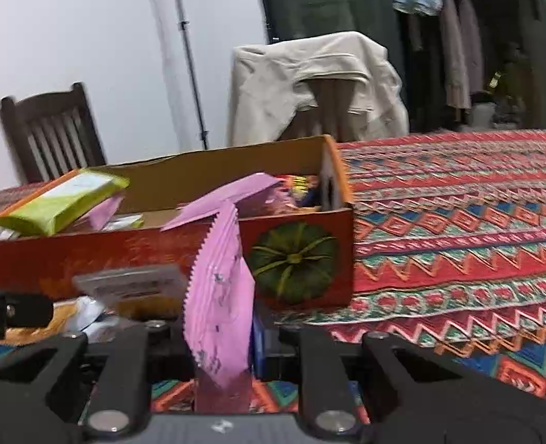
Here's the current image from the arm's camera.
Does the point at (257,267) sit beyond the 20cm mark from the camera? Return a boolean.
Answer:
true
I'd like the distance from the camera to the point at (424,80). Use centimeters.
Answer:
294.4cm
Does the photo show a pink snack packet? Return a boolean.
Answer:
true
